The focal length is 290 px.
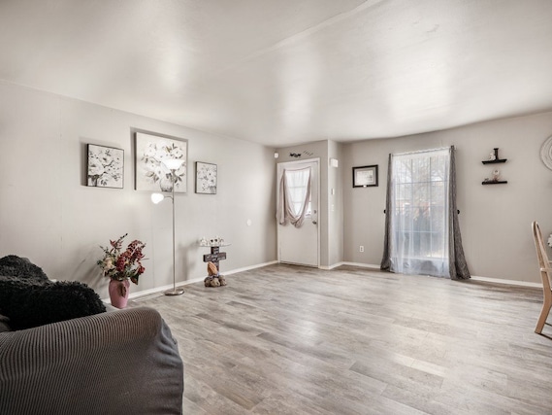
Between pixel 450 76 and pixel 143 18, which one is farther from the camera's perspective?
pixel 450 76

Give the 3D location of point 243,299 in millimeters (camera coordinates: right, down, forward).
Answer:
(-402, 1166, 3683)

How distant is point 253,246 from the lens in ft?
18.8

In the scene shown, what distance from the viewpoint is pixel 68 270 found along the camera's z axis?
3368 mm

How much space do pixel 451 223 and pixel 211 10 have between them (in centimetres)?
446

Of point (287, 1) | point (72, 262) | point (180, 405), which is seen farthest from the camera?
point (72, 262)

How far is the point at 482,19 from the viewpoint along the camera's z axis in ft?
6.49

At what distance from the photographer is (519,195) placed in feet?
13.8

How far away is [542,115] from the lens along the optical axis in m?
4.01

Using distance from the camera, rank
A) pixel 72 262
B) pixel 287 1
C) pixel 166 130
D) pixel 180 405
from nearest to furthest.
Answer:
1. pixel 180 405
2. pixel 287 1
3. pixel 72 262
4. pixel 166 130

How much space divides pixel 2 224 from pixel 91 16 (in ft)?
7.48

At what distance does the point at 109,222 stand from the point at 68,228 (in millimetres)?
445

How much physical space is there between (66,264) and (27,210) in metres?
0.71

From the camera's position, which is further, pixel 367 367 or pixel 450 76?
pixel 450 76

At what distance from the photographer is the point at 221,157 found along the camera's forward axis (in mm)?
5157

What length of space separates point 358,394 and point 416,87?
9.64ft

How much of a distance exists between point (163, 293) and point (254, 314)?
1.59 metres

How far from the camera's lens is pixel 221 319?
3.03m

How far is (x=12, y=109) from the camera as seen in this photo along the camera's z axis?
9.82 feet

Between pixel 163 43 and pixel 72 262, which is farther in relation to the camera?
pixel 72 262

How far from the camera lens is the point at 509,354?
224cm

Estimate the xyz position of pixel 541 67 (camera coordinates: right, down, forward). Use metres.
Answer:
(2.46, -1.29, 2.66)

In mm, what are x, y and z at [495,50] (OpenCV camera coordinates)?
(1801, -1290, 2365)
